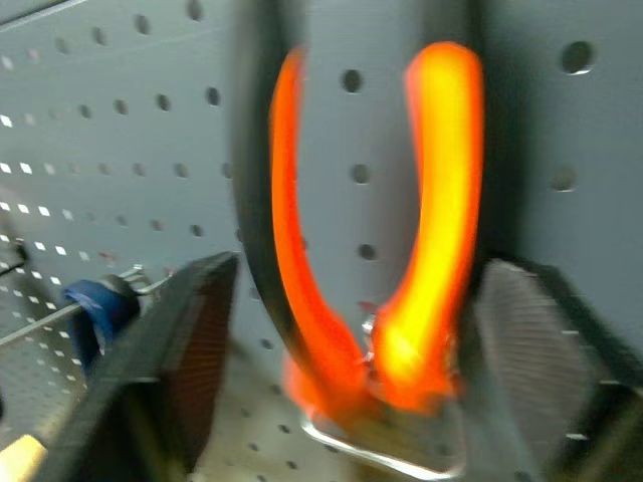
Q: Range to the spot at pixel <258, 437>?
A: approximately 200 millimeters
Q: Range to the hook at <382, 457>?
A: approximately 144 millimeters
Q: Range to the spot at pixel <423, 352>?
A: approximately 90 millimeters
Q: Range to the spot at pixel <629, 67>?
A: approximately 79 millimeters
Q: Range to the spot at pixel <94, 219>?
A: approximately 189 millimeters
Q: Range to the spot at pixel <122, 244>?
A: approximately 186 millimeters
